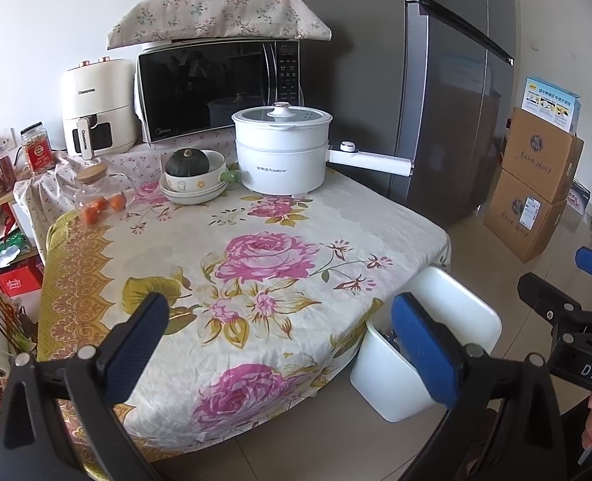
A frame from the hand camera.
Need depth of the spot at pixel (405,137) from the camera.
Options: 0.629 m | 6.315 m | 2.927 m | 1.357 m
0.629 m
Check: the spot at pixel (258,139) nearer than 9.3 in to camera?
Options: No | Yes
No
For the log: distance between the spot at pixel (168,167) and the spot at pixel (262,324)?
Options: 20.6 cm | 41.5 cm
41.5 cm
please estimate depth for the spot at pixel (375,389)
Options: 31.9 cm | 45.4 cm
45.4 cm
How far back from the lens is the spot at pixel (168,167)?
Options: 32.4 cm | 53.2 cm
53.2 cm
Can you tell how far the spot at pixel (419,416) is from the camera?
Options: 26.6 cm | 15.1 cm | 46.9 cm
46.9 cm
